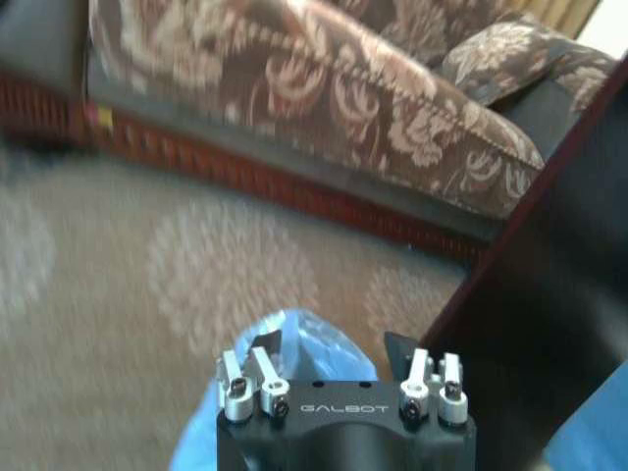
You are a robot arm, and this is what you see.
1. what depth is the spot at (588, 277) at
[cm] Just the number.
55
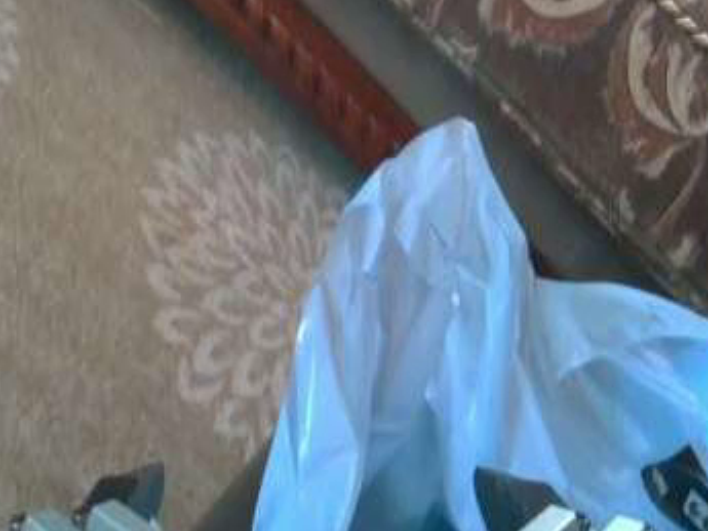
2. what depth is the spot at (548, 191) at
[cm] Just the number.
89
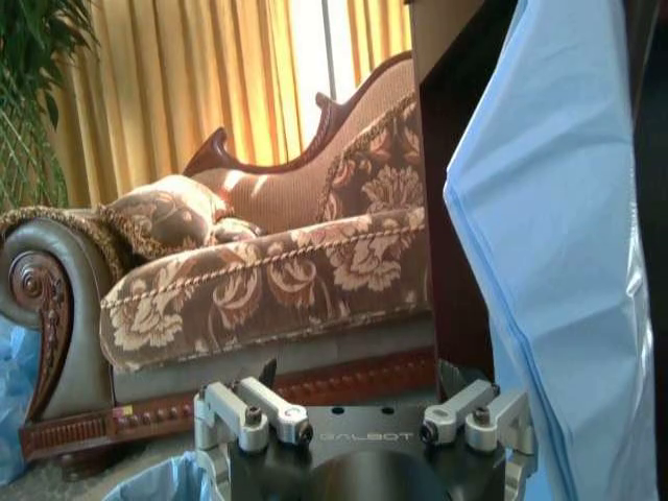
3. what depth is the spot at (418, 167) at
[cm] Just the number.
156
